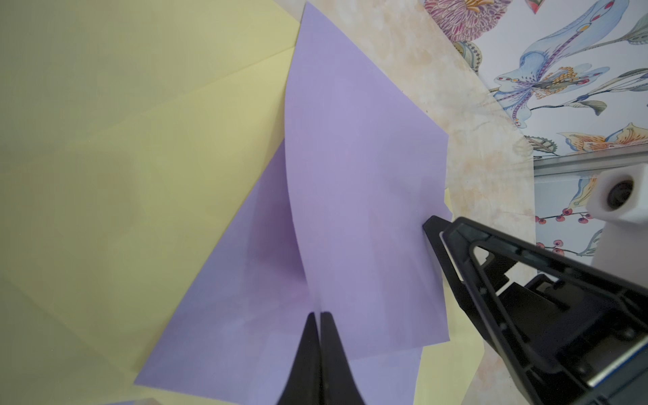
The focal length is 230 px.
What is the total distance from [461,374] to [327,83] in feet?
0.989

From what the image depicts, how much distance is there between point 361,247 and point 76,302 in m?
0.139

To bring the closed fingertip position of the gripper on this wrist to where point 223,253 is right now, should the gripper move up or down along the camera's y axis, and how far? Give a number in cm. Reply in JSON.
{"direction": "up", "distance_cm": 2.5}

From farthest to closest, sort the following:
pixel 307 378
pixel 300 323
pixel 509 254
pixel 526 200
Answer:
pixel 526 200 → pixel 300 323 → pixel 509 254 → pixel 307 378

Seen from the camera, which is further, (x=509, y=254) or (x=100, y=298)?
(x=509, y=254)

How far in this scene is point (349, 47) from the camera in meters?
0.170

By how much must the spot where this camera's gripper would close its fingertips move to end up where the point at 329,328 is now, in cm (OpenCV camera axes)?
(0.3, -0.6, -1.3)

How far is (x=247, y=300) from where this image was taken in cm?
11.6

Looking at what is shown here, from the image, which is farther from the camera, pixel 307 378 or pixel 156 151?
pixel 156 151

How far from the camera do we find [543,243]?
50.9 centimetres

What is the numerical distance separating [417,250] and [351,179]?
8.9 cm

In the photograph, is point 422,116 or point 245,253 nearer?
point 245,253

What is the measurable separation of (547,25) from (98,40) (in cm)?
38.8

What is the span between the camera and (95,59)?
0.289 feet

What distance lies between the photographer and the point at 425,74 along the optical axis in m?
0.238

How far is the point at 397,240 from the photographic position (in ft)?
0.591

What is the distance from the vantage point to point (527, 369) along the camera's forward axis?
95 mm

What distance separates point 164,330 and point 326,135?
0.127 m

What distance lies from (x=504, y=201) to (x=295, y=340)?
1.260 feet

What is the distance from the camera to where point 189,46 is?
0.354 feet

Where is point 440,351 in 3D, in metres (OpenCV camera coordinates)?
(0.116, 0.139, 0.220)

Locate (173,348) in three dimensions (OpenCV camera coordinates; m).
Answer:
(-0.063, 0.061, 0.097)

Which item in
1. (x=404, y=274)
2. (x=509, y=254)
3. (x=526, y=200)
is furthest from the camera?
(x=526, y=200)

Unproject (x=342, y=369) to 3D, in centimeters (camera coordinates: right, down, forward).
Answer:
(0.6, 4.7, 6.5)

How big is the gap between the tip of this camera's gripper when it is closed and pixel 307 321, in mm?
12

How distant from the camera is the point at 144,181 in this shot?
0.311 feet

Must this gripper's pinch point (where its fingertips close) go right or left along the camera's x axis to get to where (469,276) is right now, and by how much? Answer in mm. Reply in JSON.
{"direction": "right", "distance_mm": 74}
